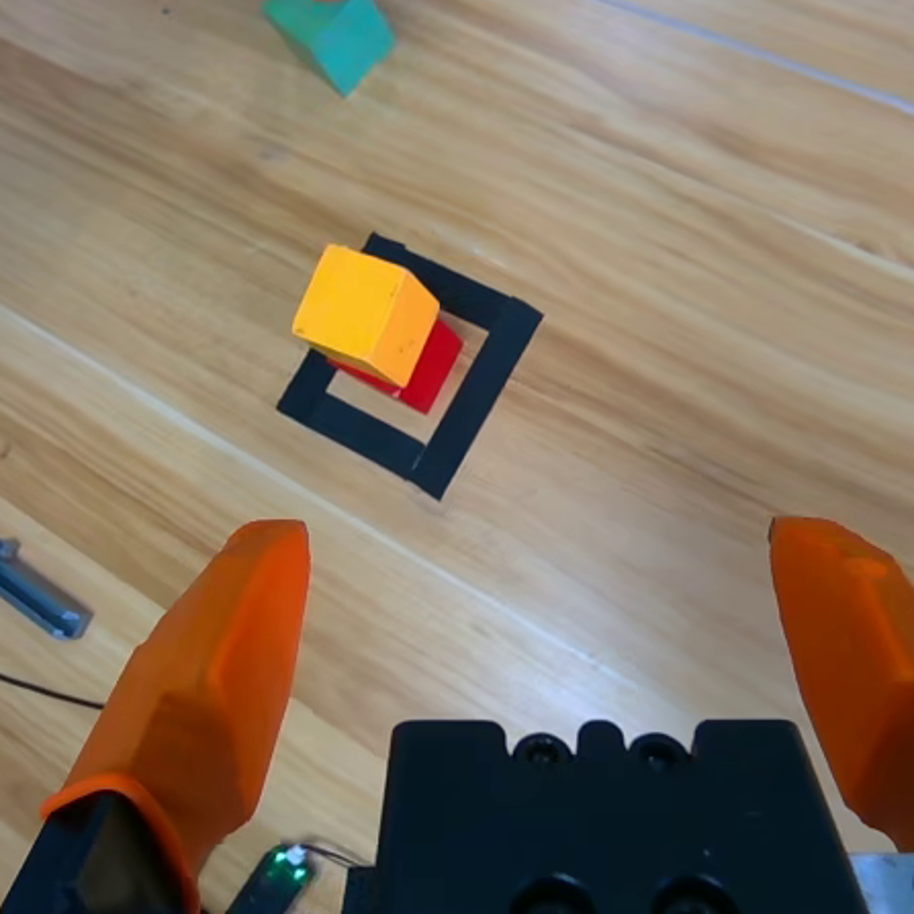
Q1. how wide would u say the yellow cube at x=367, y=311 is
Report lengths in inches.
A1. about 2.0in

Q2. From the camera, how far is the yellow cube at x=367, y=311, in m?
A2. about 0.314m

